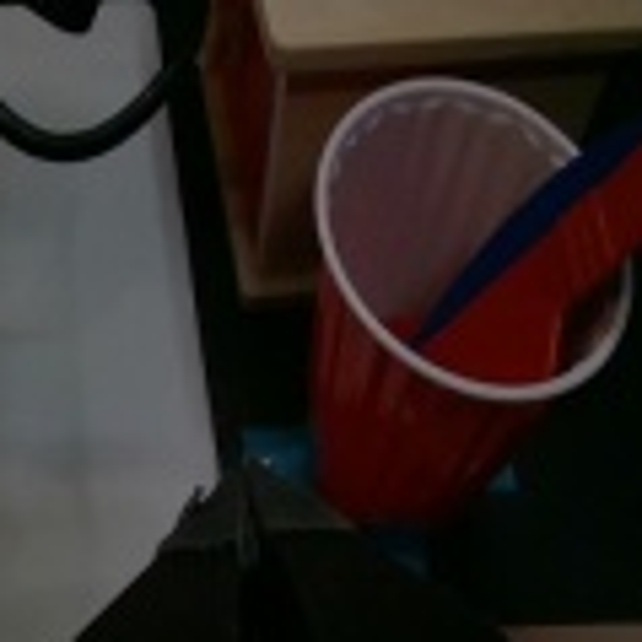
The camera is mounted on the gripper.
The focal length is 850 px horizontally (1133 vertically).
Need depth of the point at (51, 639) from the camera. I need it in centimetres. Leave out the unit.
28.4
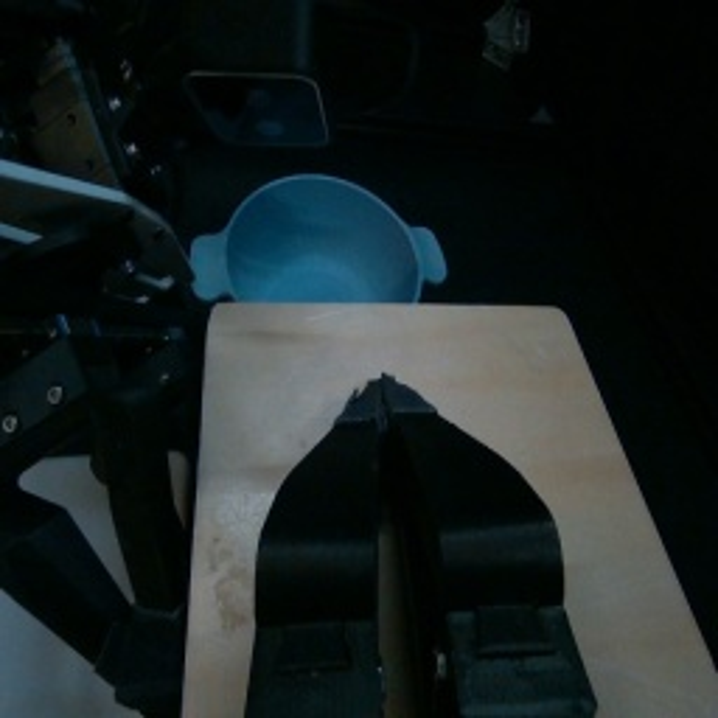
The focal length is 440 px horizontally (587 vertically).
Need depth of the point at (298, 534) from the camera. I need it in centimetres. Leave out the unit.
7.5
